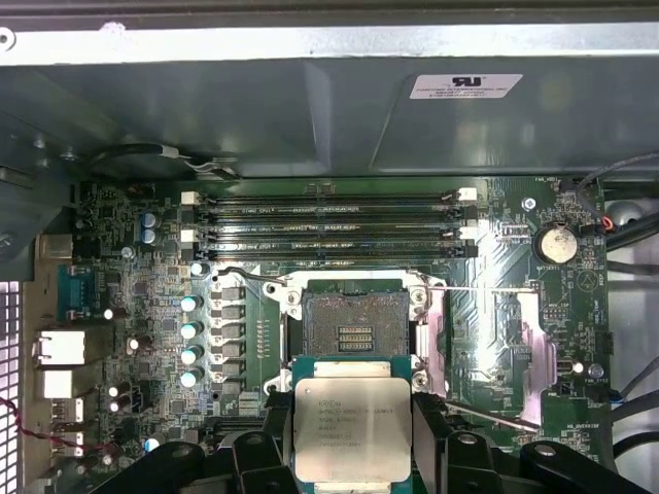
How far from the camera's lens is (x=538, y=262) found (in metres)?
0.231

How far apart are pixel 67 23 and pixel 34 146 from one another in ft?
0.338

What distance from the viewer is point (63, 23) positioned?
84mm

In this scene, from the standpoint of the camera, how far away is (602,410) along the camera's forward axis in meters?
0.227

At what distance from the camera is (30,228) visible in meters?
0.178

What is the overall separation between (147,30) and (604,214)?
248 mm

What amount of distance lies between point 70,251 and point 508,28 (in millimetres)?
217

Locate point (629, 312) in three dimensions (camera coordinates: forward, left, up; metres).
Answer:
(0.243, -0.182, -0.036)

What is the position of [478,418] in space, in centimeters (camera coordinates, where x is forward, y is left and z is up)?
(22.6, -8.4, -9.2)

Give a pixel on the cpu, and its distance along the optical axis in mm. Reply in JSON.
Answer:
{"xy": [352, 426], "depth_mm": 150}

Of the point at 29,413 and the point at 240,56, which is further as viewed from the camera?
the point at 29,413

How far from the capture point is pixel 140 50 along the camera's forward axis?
3.32 inches

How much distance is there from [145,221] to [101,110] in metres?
0.093

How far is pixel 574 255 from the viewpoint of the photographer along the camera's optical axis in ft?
0.752

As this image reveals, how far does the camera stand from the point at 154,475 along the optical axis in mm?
96

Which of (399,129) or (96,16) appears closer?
(96,16)

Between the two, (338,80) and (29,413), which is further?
(29,413)

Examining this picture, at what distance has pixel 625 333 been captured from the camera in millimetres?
242

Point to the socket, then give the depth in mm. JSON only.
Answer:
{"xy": [352, 324], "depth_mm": 227}
